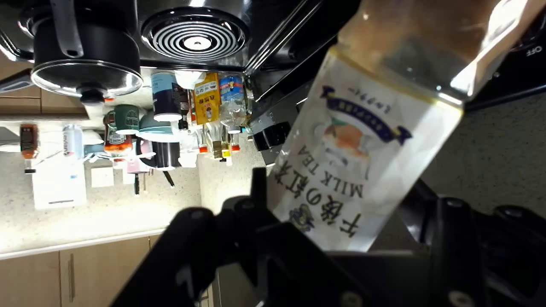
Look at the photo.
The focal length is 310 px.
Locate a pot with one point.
(85, 55)
